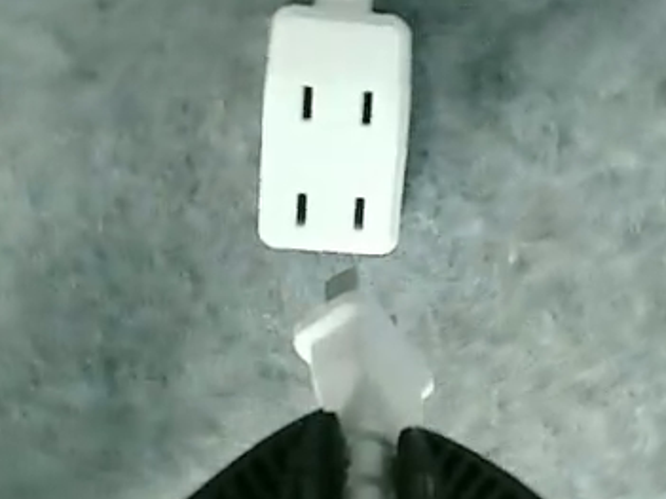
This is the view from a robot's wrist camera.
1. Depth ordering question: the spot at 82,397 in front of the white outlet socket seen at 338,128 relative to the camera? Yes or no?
no
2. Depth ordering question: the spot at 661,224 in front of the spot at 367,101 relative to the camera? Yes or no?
no
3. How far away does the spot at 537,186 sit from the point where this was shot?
The camera is 0.197 metres from the spot at 537,186.
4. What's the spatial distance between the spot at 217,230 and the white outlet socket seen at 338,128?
Close to 0.043 metres.
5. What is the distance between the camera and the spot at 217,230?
Its depth is about 0.199 metres.
